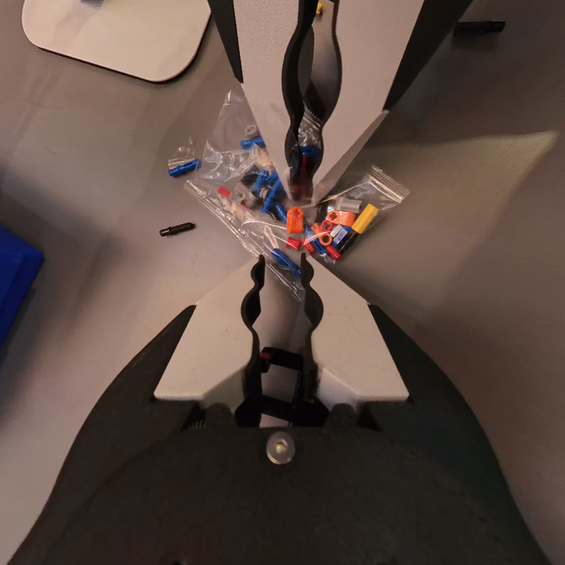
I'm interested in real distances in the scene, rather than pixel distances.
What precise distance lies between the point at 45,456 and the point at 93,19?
34.6cm

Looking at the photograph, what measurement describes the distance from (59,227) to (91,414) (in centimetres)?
20.1

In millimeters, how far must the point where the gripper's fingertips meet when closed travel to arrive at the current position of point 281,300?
28

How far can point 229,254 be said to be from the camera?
0.535 ft

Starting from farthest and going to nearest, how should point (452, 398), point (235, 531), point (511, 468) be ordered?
point (511, 468)
point (452, 398)
point (235, 531)

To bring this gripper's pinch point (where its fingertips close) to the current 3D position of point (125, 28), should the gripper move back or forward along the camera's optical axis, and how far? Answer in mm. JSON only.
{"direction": "forward", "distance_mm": 26}

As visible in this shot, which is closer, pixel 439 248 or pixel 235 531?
pixel 235 531

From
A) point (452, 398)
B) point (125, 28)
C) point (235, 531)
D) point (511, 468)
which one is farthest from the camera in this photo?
point (125, 28)

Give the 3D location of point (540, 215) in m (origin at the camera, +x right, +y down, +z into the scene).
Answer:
(0.141, -0.037, 0.130)

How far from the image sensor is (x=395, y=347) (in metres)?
0.076

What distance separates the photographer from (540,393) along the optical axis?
129mm

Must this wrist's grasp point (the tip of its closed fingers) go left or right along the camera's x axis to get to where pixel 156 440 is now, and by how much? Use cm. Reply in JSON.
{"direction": "left", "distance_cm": 2.9}

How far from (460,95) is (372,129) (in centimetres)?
8.7

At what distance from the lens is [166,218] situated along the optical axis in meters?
0.173

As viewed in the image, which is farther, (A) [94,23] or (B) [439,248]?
(A) [94,23]

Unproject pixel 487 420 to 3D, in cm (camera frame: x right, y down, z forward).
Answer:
(11.5, 7.7, 13.3)

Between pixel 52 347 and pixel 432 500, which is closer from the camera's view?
pixel 432 500

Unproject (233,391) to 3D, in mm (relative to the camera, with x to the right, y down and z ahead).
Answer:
(-14, 32, 69)

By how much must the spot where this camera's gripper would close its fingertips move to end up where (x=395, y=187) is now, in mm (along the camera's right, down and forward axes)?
(68, -42, -7)

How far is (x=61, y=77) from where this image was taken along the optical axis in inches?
7.56

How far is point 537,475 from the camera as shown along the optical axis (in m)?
0.128

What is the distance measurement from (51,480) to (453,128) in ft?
1.253

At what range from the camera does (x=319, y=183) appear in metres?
0.128

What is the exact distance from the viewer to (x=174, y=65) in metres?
0.170

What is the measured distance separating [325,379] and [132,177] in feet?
0.651

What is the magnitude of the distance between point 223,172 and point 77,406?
212 mm

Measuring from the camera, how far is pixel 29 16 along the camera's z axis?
0.194 meters
